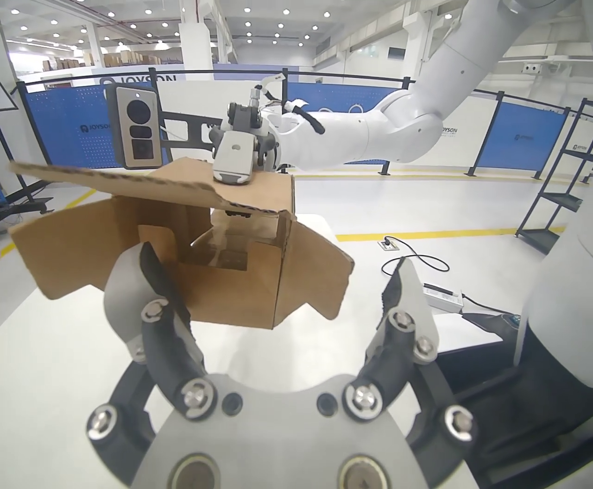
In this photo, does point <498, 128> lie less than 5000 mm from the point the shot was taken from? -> yes
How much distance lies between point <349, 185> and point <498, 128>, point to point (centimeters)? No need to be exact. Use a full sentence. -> The vector from point <349, 185> to point <498, 128> has a length of 238 cm.
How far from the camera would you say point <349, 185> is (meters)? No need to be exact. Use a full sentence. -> Looking through the camera, point <349, 185> is about 2.81 m away.
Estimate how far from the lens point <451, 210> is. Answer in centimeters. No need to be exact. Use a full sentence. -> Point <451, 210> has a depth from the camera of 224 cm.
